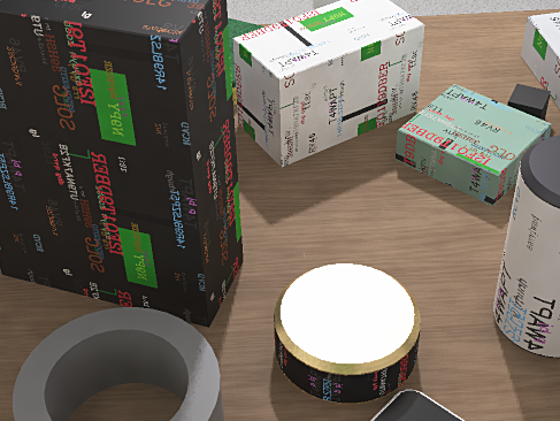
[INFO] deeper object, the point at (367,369) vs the box near (328,75): the box near (328,75)
[INFO] depth gap the point at (490,315) vs the point at (188,352): 79 mm
[INFO] estimated depth of the point at (416,58): 717 mm
[INFO] depth at the point at (443,343): 579 mm
[INFO] est. distance the box near (328,75) to the point at (188,352): 251 mm
[INFO] distance the point at (416,58) to the point at (490,315): 219 mm
[INFO] the point at (228,182) distance to camera: 567 mm
[INFO] the point at (429,38) camera depth: 833 mm
